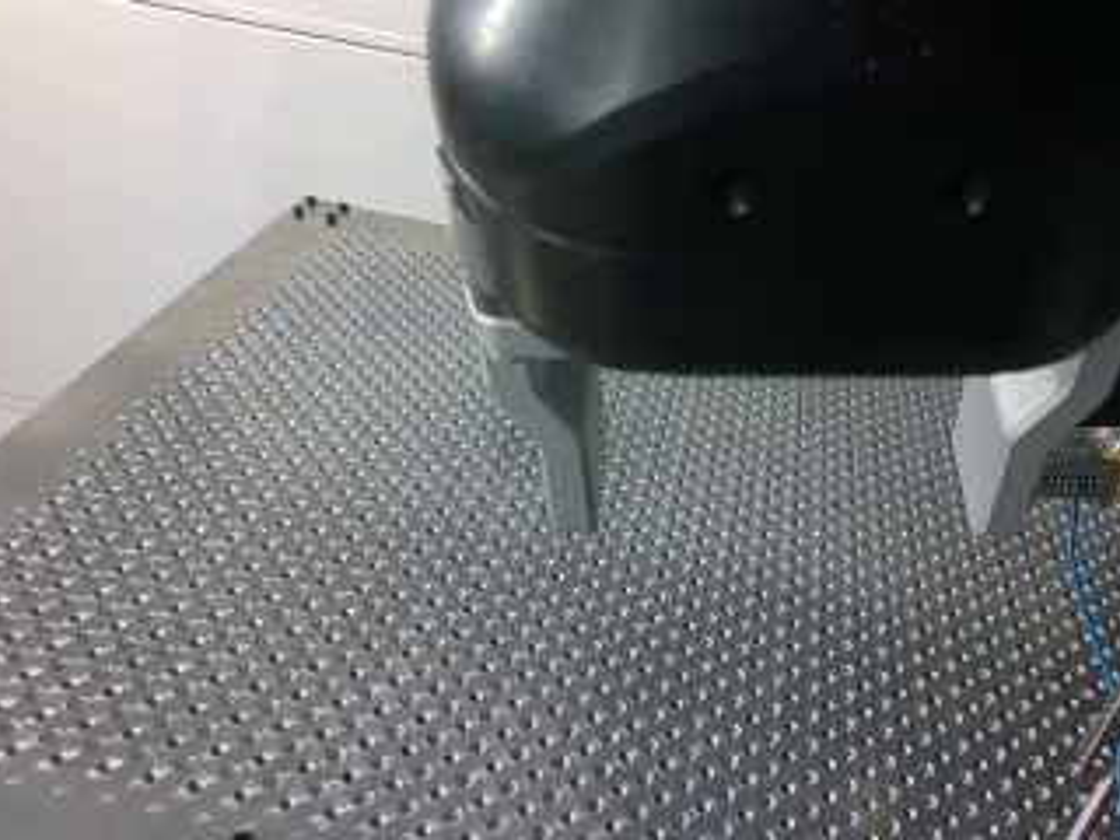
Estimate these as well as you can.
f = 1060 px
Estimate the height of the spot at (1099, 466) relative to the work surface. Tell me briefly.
Its height is 138 millimeters.
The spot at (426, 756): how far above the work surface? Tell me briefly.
Its height is 0 millimeters.
